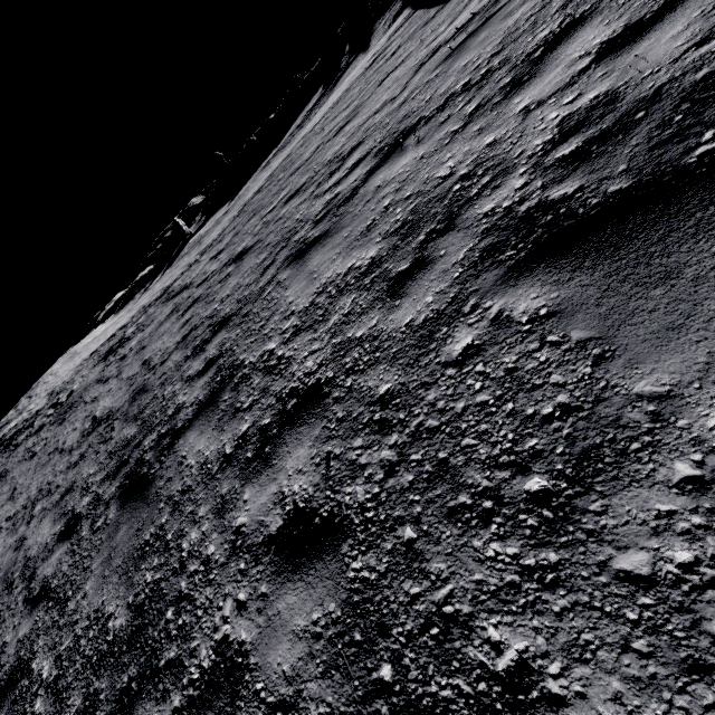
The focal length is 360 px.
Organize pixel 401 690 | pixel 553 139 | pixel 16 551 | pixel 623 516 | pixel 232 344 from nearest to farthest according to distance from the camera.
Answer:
pixel 623 516 → pixel 401 690 → pixel 553 139 → pixel 232 344 → pixel 16 551

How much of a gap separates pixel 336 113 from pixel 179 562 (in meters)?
13.9

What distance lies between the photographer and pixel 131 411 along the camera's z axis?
7.71m

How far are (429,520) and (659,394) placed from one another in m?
1.03

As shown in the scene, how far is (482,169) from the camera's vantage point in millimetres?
2973

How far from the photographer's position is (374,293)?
3105 mm

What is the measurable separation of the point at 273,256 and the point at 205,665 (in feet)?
18.9

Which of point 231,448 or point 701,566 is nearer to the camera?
point 701,566

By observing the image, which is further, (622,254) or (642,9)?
(642,9)

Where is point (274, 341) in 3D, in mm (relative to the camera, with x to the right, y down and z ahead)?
(-973, -189, 4180)

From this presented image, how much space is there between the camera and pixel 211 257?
13352mm

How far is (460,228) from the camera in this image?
271 cm

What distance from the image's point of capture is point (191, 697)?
211cm

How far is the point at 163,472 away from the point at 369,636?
375cm

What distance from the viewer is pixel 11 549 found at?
8133mm

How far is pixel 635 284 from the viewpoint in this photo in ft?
5.05

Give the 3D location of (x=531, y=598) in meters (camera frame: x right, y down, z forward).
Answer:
(0.60, 0.83, 1.23)

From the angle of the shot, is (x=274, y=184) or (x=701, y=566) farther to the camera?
(x=274, y=184)

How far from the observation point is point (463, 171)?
125 inches

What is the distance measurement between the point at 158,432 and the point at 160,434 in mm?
158

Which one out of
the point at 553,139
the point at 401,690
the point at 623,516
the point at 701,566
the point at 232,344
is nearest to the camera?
the point at 701,566

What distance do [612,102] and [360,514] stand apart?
2980mm

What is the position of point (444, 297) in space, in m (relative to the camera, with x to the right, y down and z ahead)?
(0.58, -0.40, 2.40)
